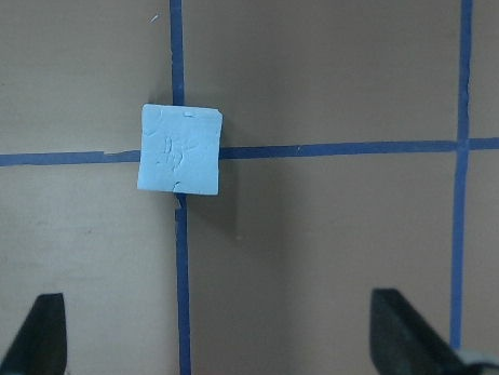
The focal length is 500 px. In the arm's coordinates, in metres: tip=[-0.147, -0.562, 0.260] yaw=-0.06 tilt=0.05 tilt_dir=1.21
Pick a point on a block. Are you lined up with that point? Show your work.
Block: pixel (180, 136)
Spot straight below the gripper: (190, 183)
Offset right in the image ≈ -0.006 m
Offset up in the image ≈ 0.035 m
Image right, in the arm's axes = (cos(yaw), sin(yaw)) = (cos(-0.06), sin(-0.06)) = (0.998, -0.060)
Image up, in the arm's axes = (-sin(yaw), cos(yaw)) = (0.060, 0.998)
Move = offset right · image right + offset up · image up = -0.006 · (0.998, -0.060) + 0.035 · (0.060, 0.998) = (-0.004, 0.035) m
Goal = tip + move = (-0.147, -0.562) + (-0.004, 0.035) = (-0.151, -0.527) m
Distance to move = √((-0.004)² + 0.035²) = 0.035 m
Lined up (within 0.02 m)? 0.035 ≥ 0.02, so no
